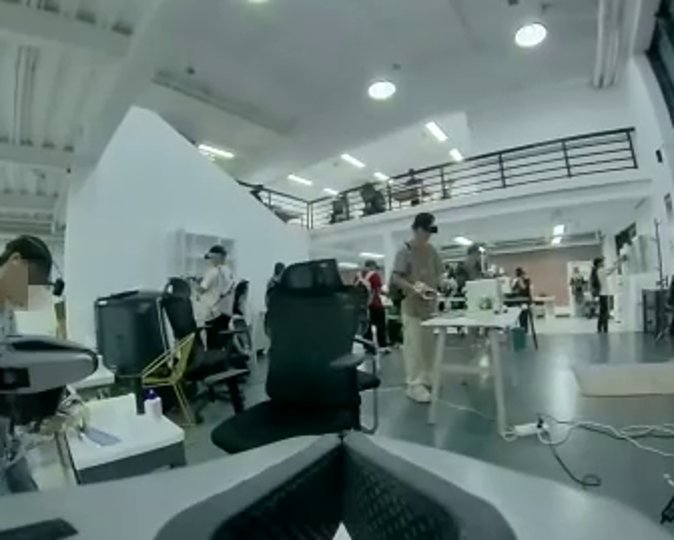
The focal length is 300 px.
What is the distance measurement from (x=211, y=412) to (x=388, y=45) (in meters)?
6.482

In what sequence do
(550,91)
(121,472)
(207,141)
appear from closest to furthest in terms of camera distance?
(121,472), (550,91), (207,141)

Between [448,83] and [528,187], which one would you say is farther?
[448,83]

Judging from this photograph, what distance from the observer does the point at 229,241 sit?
14.334 ft

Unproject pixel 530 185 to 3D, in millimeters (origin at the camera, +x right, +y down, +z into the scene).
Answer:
(3502, -1570, 4880)

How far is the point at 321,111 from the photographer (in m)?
7.021

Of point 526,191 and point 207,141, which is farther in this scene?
point 207,141

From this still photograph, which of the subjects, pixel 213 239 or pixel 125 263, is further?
pixel 213 239

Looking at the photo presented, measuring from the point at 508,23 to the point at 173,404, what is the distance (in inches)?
284.69

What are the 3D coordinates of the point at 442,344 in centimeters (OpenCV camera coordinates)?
(69.6, 48.8, 190.0)

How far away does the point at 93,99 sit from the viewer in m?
1.753

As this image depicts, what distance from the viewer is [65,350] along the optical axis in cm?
21.4

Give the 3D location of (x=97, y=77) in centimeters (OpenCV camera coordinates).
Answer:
(-166.9, -136.3, 161.8)

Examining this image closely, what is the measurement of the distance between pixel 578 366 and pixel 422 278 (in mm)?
2169

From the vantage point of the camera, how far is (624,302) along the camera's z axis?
4209 mm

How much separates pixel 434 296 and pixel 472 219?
12.816 feet

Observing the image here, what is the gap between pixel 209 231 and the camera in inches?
160.94

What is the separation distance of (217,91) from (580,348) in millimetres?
8455

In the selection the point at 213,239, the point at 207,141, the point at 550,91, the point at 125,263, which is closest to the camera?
the point at 125,263

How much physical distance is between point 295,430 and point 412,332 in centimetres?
171.3

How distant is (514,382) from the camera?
2568 millimetres

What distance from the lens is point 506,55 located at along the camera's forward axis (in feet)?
15.522

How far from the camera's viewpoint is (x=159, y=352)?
2.385m
